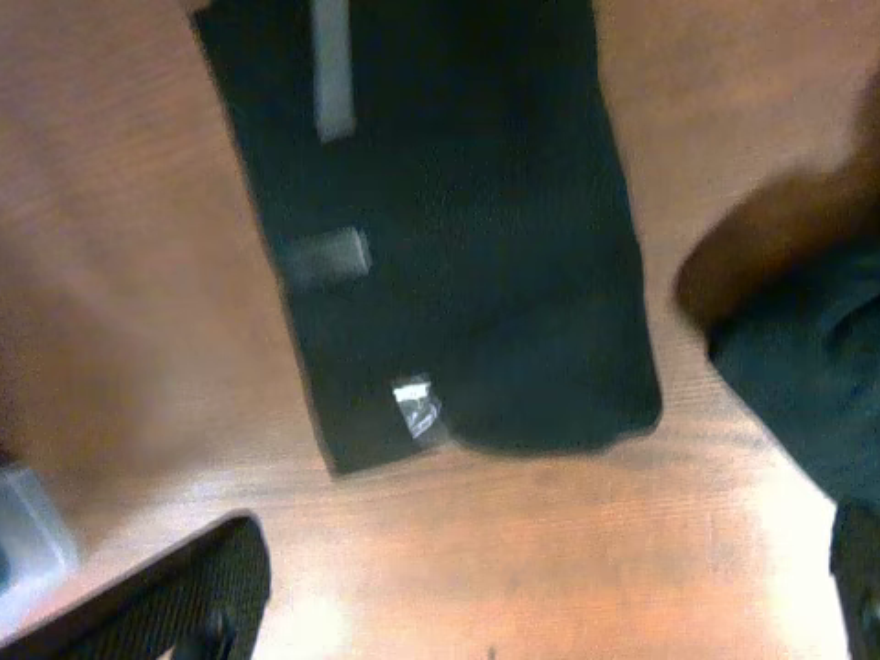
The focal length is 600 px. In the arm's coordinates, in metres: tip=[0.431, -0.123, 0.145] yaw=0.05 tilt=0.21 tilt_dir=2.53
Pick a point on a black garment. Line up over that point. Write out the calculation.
Black garment: pixel (473, 182)
Spot straight below the gripper: (578, 337)
Offset right in the picture ≈ -0.040 m
Offset up in the picture ≈ 0.048 m
Picture right, in the arm's axes = (cos(yaw), sin(yaw)) = (cos(0.05), sin(0.05)) = (0.999, 0.050)
Picture up, in the arm's axes = (-sin(yaw), cos(yaw)) = (-0.050, 0.999)
Move = offset right × picture right + offset up × picture up = -0.040 × (0.999, 0.050) + 0.048 × (-0.050, 0.999) = (-0.042, 0.046) m
New position = tip + move = (0.431, -0.123) + (-0.042, 0.046) = (0.389, -0.077) m
Length of the move = √((-0.042)² + 0.046²) = 0.062 m
Lined up before the move (within 0.02 m)? 0.062 ≥ 0.02, so no
